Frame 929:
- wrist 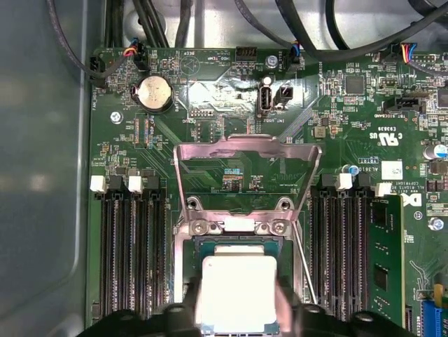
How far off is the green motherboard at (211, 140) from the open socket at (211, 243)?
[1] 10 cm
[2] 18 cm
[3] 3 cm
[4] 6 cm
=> [4] 6 cm
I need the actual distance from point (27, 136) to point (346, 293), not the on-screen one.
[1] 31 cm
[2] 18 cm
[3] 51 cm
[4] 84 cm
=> [2] 18 cm
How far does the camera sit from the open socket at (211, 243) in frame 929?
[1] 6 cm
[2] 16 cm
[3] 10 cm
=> [2] 16 cm
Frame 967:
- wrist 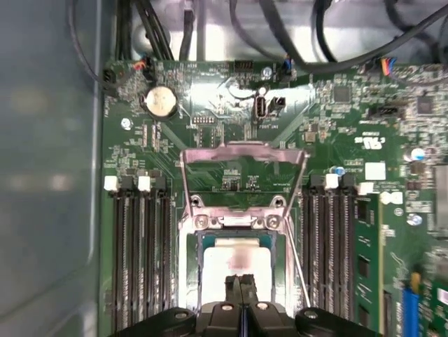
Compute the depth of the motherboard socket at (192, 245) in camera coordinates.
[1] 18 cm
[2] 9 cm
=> [1] 18 cm
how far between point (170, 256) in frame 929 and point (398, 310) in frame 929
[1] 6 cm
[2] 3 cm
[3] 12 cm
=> [3] 12 cm
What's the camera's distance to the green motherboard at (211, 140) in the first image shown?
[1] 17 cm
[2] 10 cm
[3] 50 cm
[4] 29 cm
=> [1] 17 cm
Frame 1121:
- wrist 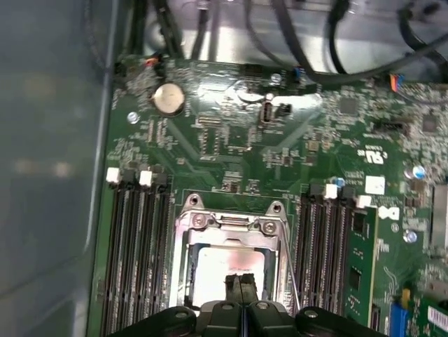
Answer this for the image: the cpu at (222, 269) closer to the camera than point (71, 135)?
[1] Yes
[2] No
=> [2] No
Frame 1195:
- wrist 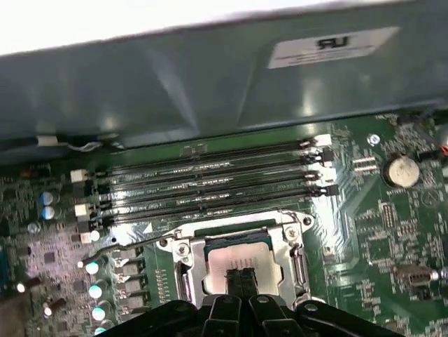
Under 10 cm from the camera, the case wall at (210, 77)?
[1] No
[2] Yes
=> [2] Yes
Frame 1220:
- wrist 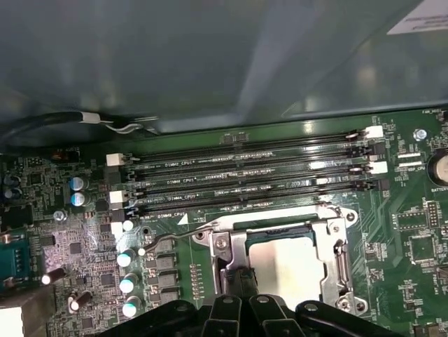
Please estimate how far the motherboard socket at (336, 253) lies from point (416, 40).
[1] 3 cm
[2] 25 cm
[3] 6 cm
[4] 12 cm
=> [4] 12 cm
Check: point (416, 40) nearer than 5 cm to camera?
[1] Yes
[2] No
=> [2] No
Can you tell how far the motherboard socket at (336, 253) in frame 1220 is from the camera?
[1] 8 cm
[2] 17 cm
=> [2] 17 cm
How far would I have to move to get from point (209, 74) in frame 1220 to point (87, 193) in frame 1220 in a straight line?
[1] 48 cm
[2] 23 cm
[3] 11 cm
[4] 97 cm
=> [3] 11 cm
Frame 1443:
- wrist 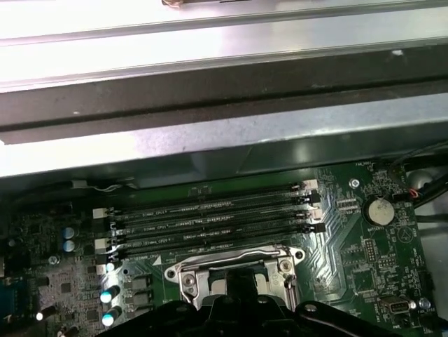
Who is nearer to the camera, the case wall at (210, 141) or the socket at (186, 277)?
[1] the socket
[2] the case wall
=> [2] the case wall
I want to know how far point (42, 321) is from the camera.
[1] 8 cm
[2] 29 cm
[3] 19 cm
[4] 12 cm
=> [3] 19 cm
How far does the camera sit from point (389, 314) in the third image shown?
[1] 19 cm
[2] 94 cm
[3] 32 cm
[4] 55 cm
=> [1] 19 cm
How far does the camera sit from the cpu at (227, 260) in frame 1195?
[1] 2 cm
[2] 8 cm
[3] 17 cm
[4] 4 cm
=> [3] 17 cm
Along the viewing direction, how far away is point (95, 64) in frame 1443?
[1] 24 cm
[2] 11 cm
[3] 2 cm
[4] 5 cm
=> [1] 24 cm
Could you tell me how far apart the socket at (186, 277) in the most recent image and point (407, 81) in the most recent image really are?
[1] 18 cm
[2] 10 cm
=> [1] 18 cm
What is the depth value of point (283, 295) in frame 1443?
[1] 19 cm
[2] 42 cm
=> [1] 19 cm
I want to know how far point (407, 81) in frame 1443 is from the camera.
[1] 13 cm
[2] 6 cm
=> [2] 6 cm
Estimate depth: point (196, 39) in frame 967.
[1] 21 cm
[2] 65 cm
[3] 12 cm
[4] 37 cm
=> [1] 21 cm
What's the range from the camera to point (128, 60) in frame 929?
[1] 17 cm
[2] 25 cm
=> [1] 17 cm
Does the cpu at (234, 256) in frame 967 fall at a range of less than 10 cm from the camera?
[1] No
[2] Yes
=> [1] No
